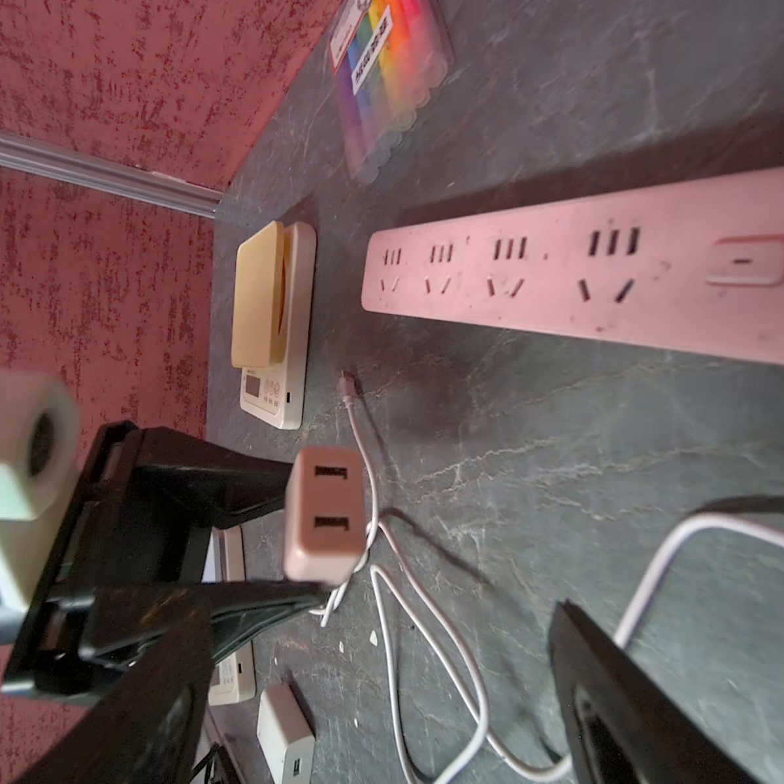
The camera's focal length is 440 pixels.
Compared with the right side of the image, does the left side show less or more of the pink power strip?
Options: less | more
less

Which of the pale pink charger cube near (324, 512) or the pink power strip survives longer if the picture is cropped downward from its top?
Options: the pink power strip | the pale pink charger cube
the pale pink charger cube

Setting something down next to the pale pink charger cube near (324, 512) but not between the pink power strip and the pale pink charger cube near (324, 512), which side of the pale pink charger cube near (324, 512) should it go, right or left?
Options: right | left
left

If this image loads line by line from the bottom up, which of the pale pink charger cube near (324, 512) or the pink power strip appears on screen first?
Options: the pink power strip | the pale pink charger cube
the pale pink charger cube

